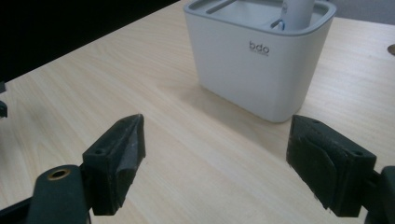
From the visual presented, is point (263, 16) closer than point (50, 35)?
Yes

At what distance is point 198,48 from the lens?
249 millimetres

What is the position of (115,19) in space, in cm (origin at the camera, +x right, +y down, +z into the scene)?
(-27.0, -30.8, 67.1)

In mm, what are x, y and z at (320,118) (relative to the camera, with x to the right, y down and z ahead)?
(146, 7, 238)

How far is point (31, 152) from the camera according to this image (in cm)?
26.3

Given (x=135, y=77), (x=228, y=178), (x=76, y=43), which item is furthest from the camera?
(x=76, y=43)

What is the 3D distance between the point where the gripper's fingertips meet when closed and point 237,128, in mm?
138

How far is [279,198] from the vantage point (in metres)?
0.18

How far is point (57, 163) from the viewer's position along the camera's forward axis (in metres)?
0.24

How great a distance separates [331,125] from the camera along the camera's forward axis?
0.23 meters

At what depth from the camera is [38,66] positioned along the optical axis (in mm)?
503

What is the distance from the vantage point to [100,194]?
6.7 cm

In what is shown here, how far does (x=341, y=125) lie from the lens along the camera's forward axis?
0.23 metres

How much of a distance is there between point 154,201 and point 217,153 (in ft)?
0.26

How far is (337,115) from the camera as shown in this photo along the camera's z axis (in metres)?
0.24

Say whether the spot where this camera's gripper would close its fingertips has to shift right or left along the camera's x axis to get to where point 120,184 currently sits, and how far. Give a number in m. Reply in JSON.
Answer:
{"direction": "left", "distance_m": 0.036}

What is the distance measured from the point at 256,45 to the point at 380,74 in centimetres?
21.8

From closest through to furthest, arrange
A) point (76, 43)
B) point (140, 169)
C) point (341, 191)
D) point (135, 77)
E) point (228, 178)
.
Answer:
point (341, 191) → point (228, 178) → point (140, 169) → point (135, 77) → point (76, 43)

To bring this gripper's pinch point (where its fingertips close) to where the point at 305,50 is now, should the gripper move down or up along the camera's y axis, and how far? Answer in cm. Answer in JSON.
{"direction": "up", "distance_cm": 5.8}

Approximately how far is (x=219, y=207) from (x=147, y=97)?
0.623 feet

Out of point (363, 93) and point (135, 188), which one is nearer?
point (135, 188)

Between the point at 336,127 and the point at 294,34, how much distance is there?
132 mm

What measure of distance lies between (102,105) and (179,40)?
0.21m

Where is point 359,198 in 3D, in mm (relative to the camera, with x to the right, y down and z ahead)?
(54, 29, 67)

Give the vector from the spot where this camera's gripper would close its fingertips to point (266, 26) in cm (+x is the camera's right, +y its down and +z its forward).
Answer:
(5.0, -7.9, 5.8)

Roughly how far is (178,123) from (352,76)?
250 millimetres

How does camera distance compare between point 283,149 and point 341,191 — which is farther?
point 283,149
